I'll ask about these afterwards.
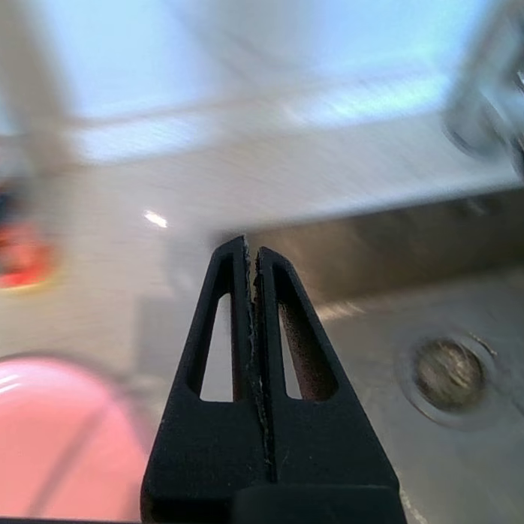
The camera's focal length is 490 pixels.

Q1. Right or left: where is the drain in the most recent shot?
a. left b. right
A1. b

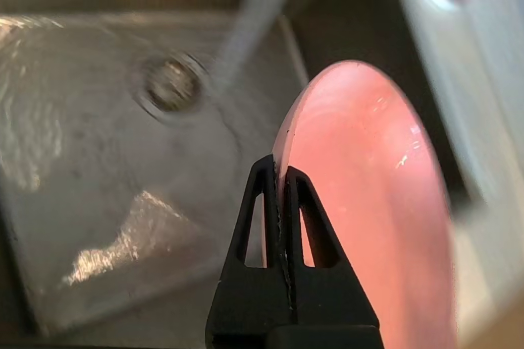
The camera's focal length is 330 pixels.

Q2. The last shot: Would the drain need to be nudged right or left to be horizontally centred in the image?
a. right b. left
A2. a

